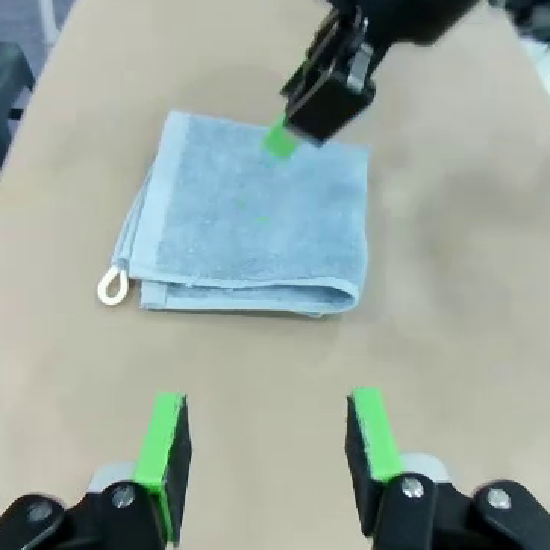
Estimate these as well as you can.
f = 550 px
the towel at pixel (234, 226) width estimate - 19.4 centimeters
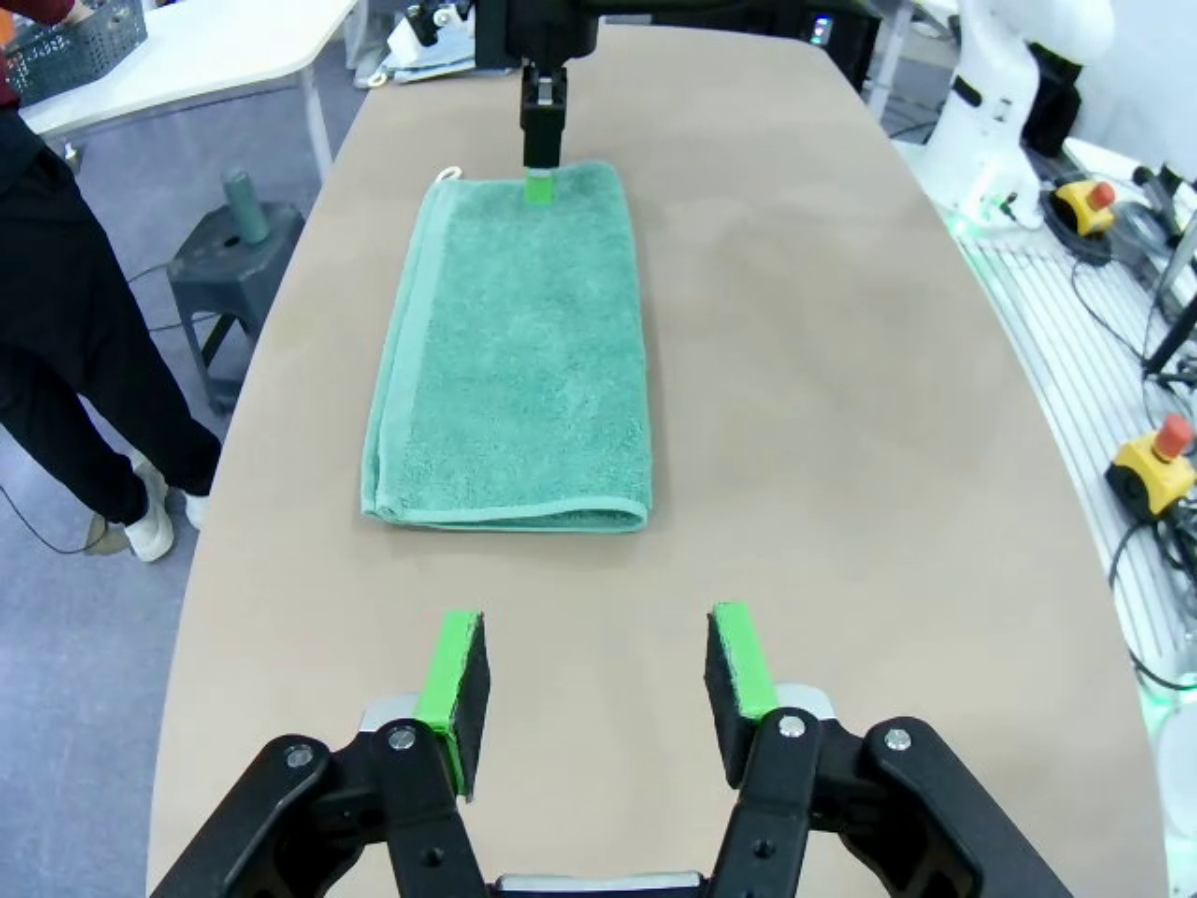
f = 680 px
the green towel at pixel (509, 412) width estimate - 17.7 centimeters
